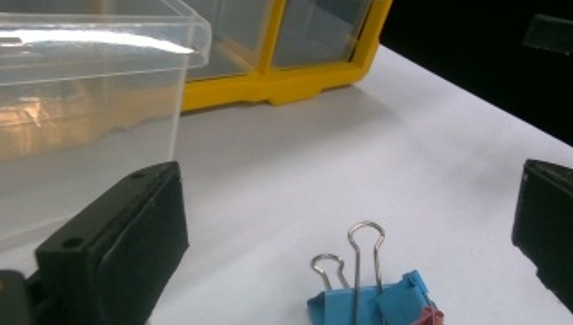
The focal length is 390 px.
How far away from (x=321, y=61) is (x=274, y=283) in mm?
232

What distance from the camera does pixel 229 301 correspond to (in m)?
0.170

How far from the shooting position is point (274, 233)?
0.207 m

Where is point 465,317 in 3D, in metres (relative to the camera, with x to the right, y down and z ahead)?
(0.093, 0.080, 0.195)

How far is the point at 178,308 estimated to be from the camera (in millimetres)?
162

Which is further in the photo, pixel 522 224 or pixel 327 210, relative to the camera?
pixel 327 210

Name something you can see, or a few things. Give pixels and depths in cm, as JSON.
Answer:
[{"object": "clips", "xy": [380, 318], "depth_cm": 16.8}]

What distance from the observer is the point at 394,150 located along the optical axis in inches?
12.34

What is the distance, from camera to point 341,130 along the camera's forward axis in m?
0.316

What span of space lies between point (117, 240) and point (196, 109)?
0.743ft

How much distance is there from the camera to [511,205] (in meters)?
0.291

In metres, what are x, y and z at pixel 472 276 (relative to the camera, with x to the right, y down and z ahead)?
(0.109, 0.067, 0.219)

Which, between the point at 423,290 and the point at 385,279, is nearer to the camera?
the point at 423,290

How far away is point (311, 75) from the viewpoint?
33.2 centimetres

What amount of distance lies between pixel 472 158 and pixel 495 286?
147 millimetres

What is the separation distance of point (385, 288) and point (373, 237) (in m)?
0.055

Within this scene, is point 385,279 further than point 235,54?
No

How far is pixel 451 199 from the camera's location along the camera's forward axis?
276 millimetres
